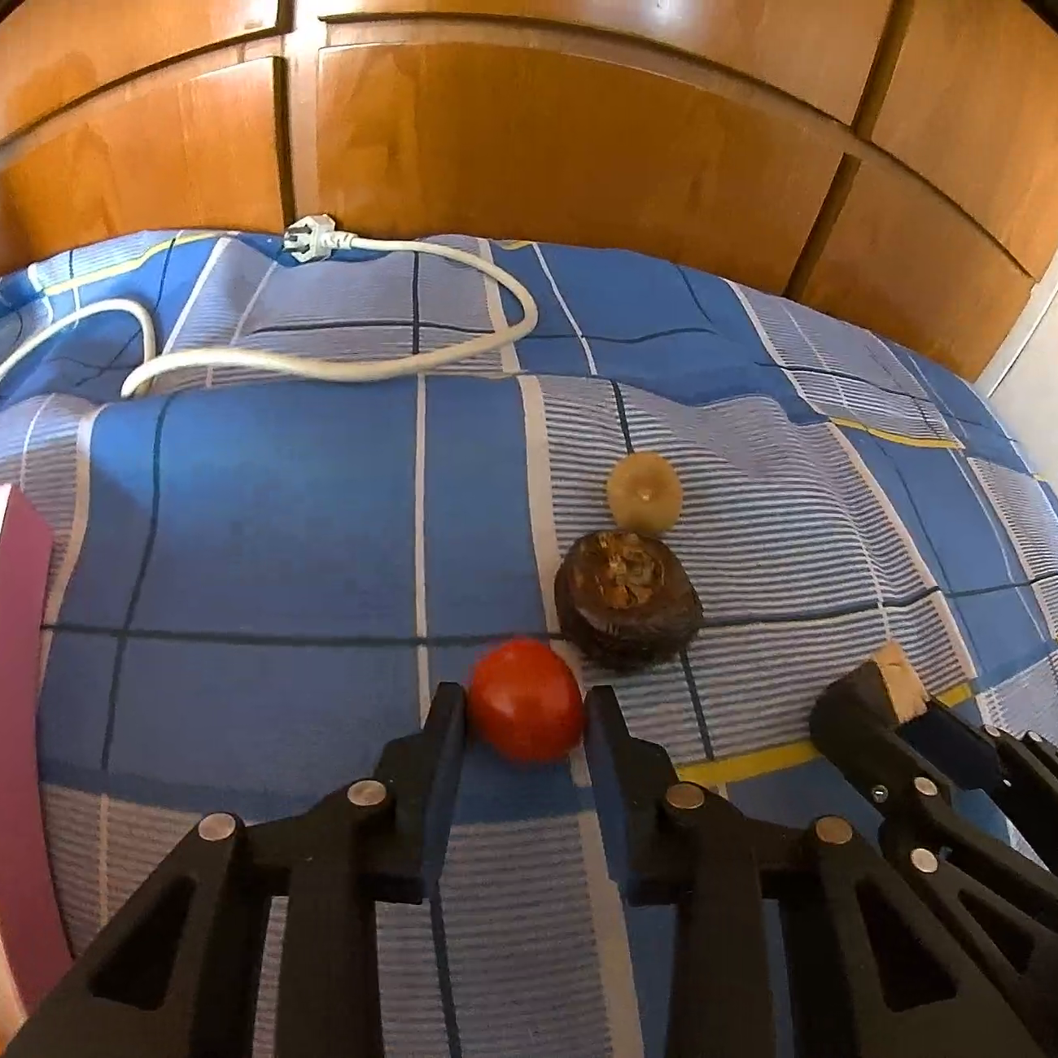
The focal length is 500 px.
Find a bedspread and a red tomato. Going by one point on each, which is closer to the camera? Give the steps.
Bedspread: at (275, 560), depth ≈ 13.8 cm
Red tomato: at (524, 696), depth ≈ 11.3 cm
Depths: 11.3 < 13.8
Answer: red tomato
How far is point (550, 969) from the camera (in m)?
0.09
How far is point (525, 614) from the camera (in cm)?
14.5
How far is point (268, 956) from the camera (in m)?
0.08
